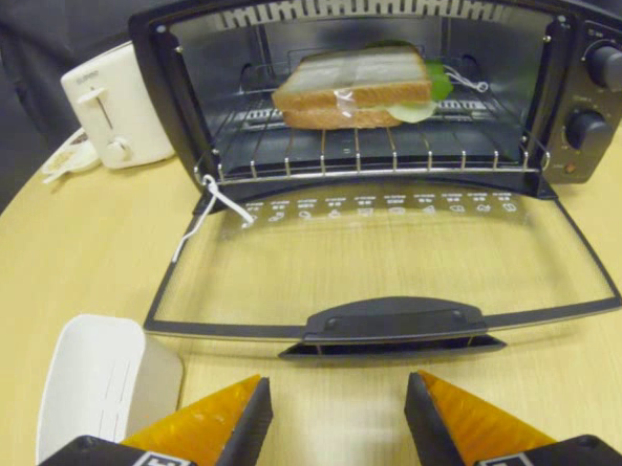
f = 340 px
depth reading for the surface at column 270, row 439 - 14.2 cm.
camera range to the toaster oven door at column 386, row 267 - 22.1 cm.
which nearer the surface at column 177, row 442 vs the white toaster at column 115, row 108 - The surface at column 177, row 442.
distance from camera to the surface at column 190, row 174 - 25.1 cm.
depth order the surface at column 263, row 352 vs the surface at column 318, row 251 - farther - The surface at column 318, row 251.
the surface at column 183, row 289 depth estimate - 22.7 cm.
the toaster oven door at column 386, row 267 distance from the white toaster at column 115, row 108 - 31.2 cm.
distance camera to the surface at column 259, row 254 - 24.5 cm.
